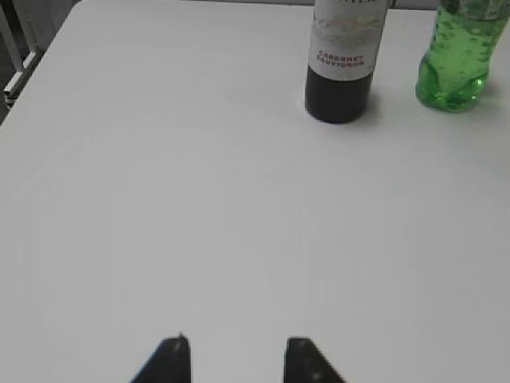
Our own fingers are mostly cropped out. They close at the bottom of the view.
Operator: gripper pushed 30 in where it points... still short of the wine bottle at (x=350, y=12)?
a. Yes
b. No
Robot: b.
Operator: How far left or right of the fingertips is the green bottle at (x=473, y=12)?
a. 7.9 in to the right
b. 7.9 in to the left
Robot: a.
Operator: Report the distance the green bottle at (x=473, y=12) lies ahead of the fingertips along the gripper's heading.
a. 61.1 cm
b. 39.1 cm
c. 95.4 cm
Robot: b.
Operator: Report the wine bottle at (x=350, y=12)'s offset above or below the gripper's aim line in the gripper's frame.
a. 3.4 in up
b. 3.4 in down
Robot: a.
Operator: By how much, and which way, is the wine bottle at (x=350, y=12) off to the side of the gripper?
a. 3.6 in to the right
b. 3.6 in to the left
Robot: a.
